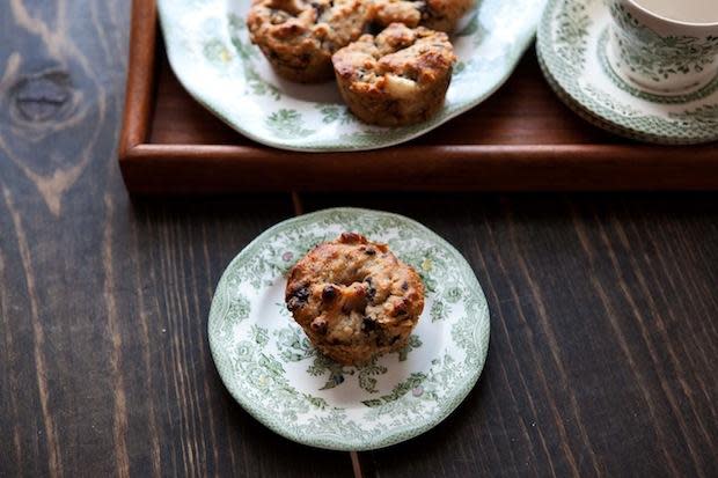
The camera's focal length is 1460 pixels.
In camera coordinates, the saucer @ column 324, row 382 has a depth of 0.798 m.
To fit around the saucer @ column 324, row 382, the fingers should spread 0.153 m.
